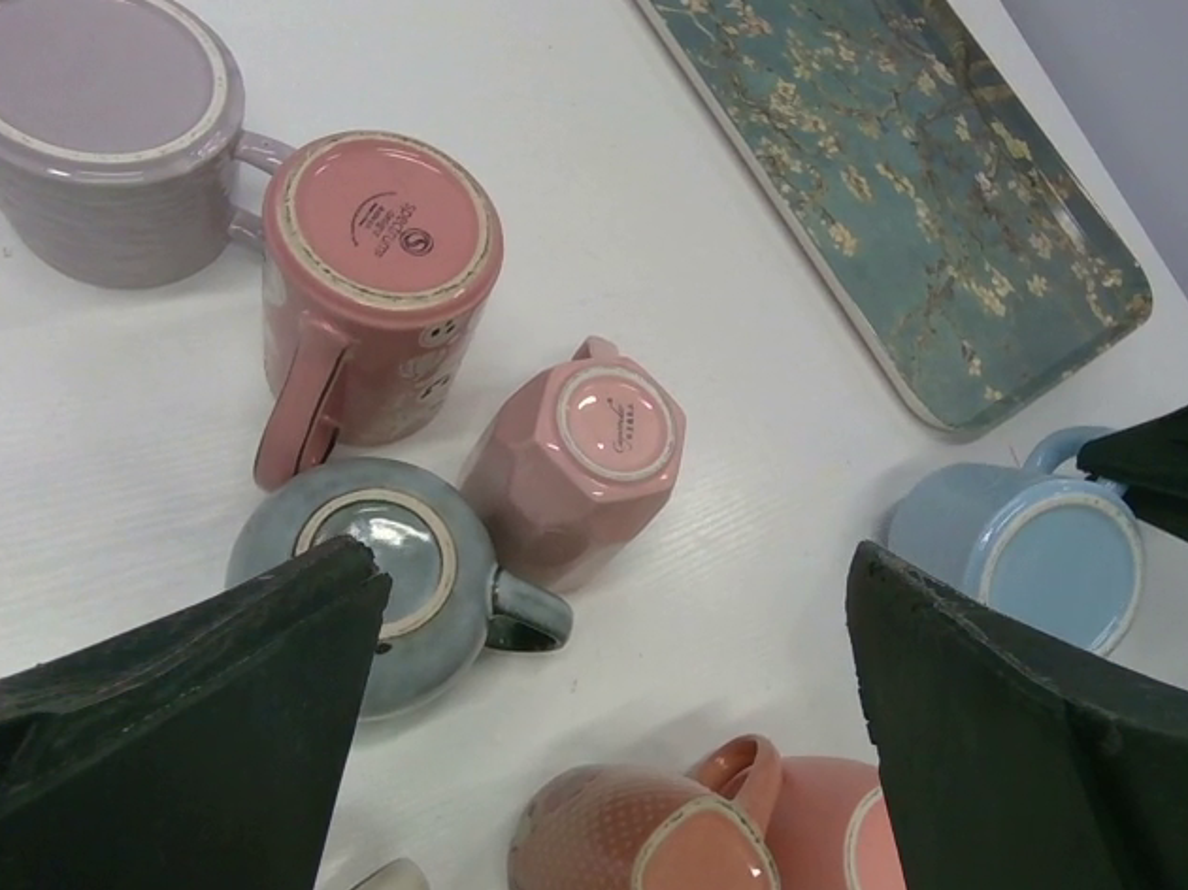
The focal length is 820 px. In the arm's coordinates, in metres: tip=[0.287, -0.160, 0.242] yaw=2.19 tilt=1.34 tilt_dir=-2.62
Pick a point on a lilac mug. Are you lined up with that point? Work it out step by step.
Lilac mug: pixel (87, 89)
Spot straight below the gripper: (446, 692)
Error right in the image ≈ -0.160 m
Error up in the image ≈ 0.204 m
Image right, in the arm's axes = (cos(yaw), sin(yaw)) = (cos(2.19), sin(2.19)) = (-0.580, 0.814)
Image up, in the arm's axes = (-sin(yaw), cos(yaw)) = (-0.814, -0.580)
Move = error right × image right + error up × image up = -0.160 × (-0.580, 0.814) + 0.204 × (-0.814, -0.580) = (-0.073, -0.249) m
New position = tip + move = (0.287, -0.160) + (-0.073, -0.249) = (0.214, -0.409) m
Distance to move = √((-0.073)² + (-0.249)²) = 0.259 m
Lined up (within 0.02 m)? 0.259 ≥ 0.02, so no
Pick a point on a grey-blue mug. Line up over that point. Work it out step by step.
Grey-blue mug: pixel (466, 608)
Spot straight below the gripper: (446, 692)
Error right in the image ≈ 0.001 m
Error up in the image ≈ 0.027 m
Image right, in the arm's axes = (cos(yaw), sin(yaw)) = (cos(2.19), sin(2.19)) = (-0.580, 0.814)
Image up, in the arm's axes = (-sin(yaw), cos(yaw)) = (-0.814, -0.580)
Move = error right × image right + error up × image up = 0.001 × (-0.580, 0.814) + 0.027 × (-0.814, -0.580) = (-0.023, -0.015) m
New position = tip + move = (0.287, -0.160) + (-0.023, -0.015) = (0.264, -0.175) m
Distance to move = √((-0.023)² + (-0.015)²) = 0.027 m
Lined up to begin with (within 0.02 m)? 0.027 ≥ 0.02, so no
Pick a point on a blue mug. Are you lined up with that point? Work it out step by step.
Blue mug: pixel (1021, 536)
Spot straight below the gripper: (446, 692)
Error right in the image ≈ 0.253 m
Error up in the image ≈ 0.083 m
Image right, in the arm's axes = (cos(yaw), sin(yaw)) = (cos(2.19), sin(2.19)) = (-0.580, 0.814)
Image up, in the arm's axes = (-sin(yaw), cos(yaw)) = (-0.814, -0.580)
Move = error right × image right + error up × image up = 0.253 × (-0.580, 0.814) + 0.083 × (-0.814, -0.580) = (-0.214, 0.158) m
New position = tip + move = (0.287, -0.160) + (-0.214, 0.158) = (0.073, -0.002) m
Distance to move = √((-0.214)² + 0.158²) = 0.266 m
Lined up (within 0.02 m)? 0.266 ≥ 0.02, so no
